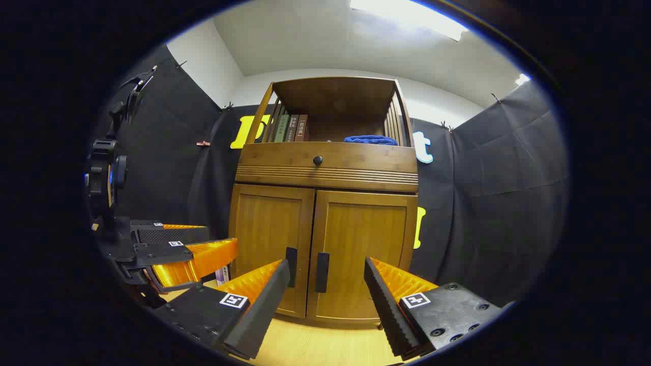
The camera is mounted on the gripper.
Query: Do you have the blue cloth in sight? Reply YES or NO.
Result: YES
Query: When you look at this photo, can you tell me which of the two, the spot at [294, 64] or the spot at [260, 232], is positioned farther away from the camera that took it?
Result: the spot at [294, 64]
Query: Of the two, the spot at [367, 116] and the spot at [245, 214], which is closest to the camera?
Result: the spot at [245, 214]
